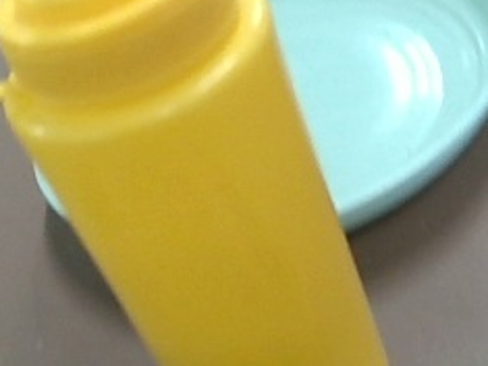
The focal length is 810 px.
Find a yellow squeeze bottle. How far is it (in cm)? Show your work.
Location: (194, 225)
Opposite edges: (69, 219), (290, 87)
Apparent span = √((290 - 69)² + (219 - 87)²) = 257 px
Physical span ≈ 4.3 cm
Depth = focal length × physical span / apparent span = 810 × 4.3 / 257 = 13.6 cm
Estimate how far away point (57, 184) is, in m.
0.130
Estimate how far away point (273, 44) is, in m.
0.130
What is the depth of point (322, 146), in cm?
30.4
